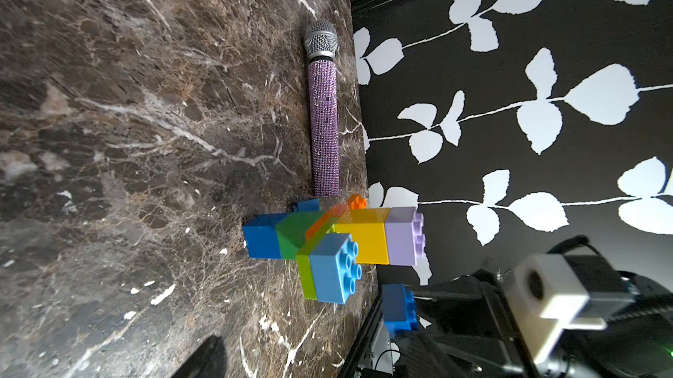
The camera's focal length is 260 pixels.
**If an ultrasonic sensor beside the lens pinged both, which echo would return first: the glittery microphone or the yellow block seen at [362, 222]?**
the yellow block

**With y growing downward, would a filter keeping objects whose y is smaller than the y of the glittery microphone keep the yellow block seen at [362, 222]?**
no

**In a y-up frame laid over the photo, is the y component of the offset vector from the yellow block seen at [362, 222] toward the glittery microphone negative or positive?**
positive

